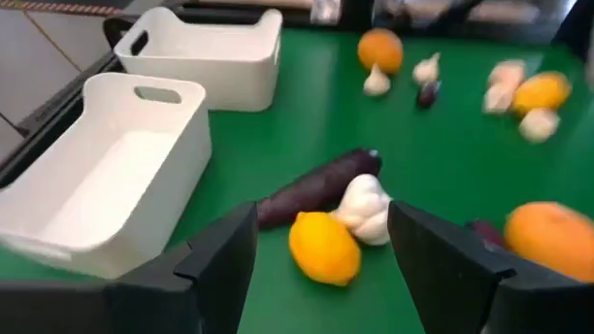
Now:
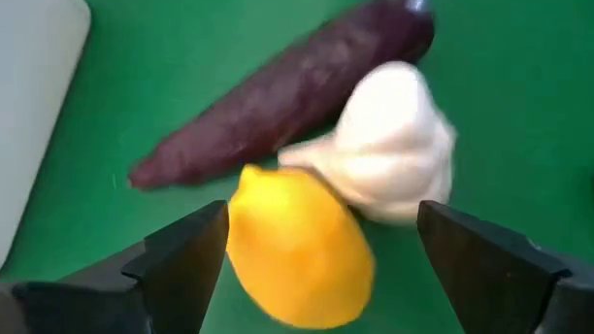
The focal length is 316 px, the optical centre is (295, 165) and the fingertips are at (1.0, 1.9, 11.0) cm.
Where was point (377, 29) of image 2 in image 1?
[357, 160]
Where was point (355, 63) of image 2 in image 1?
[348, 173]
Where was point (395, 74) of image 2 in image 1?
[367, 177]
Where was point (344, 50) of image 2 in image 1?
[343, 167]
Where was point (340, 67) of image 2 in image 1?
[342, 174]
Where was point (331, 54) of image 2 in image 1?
[338, 169]
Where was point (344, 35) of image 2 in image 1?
[343, 161]
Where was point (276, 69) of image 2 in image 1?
[313, 174]
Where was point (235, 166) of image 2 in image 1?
[293, 216]
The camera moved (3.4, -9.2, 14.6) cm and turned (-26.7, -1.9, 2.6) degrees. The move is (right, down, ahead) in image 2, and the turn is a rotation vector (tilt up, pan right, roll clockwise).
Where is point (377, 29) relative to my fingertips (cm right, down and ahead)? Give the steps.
Same point in image 1: (357, 160)
Lens distortion: small
Without the rotation = (357, 160) rotated by (26.7, 1.9, -2.6) degrees = (373, -5)
Shift in y = -5 - 29 = -34 px
Pixels from centre = -5 - 165 = -170 px
Depth = (focal length * move down - pixels from centre * move ahead) / shift = (316 * (-9.2) - (-170) * 14.6) / (-34) = (-2907.2 - (-2482)) / (-34) = -425.2 / (-34) = 12.5 cm
Right of the camera = (x - centre x) * depth / focal length = (377 - 295) * 12.5 / 316 = 3.2 cm
Down from the camera = (y - centre y) * depth / focal length = (29 - 165) * 12.5 / 316 = -5.4 cm
From the fingertips = (right, down, depth) - fingertips = (3.2, -5.4, 12.5) - (1.0, 1.9, 11.0) = (2.2, -7.3, 1.5) cm
If I closed now, would that point be between the fingertips? no
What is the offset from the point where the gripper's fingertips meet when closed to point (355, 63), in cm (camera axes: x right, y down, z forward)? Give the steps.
Same point in image 1: (348, 173)
Lens distortion: small
Without the rotation = (348, 173) rotated by (26.7, 1.9, -2.6) degrees = (362, 12)
Shift in y = 12 - 63 = -51 px
Pixels from centre = 12 - 165 = -153 px
Depth = (focal length * move down - pixels from centre * move ahead) / shift = (316 * (-9.2) - (-153) * 14.6) / (-51) = (-2907.2 - (-2233.8)) / (-51) = -673.4 / (-51) = 13.2 cm
Right of the camera = (x - centre x) * depth / focal length = (355 - 295) * 13.2 / 316 = 2.5 cm
Down from the camera = (y - centre y) * depth / focal length = (63 - 165) * 13.2 / 316 = -4.3 cm
From the fingertips = (right, down, depth) - fingertips = (2.5, -4.3, 13.2) - (1.0, 1.9, 11.0) = (1.5, -6.2, 2.2) cm
If I closed now, would that point be between the fingertips? no
